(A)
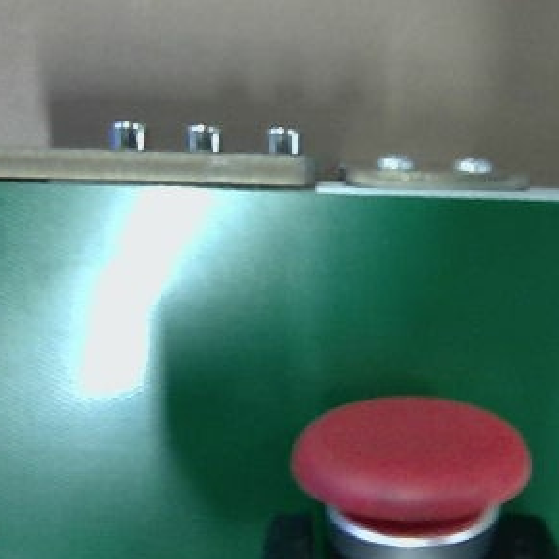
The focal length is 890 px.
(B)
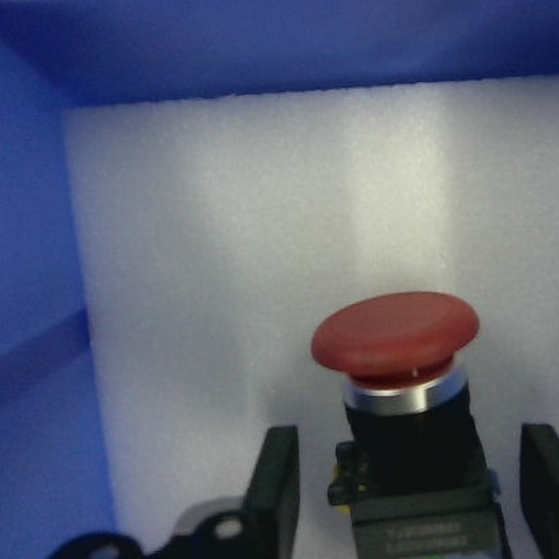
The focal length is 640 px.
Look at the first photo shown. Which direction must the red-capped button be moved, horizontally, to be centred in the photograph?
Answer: Left
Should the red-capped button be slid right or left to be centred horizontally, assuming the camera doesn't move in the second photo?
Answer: Left
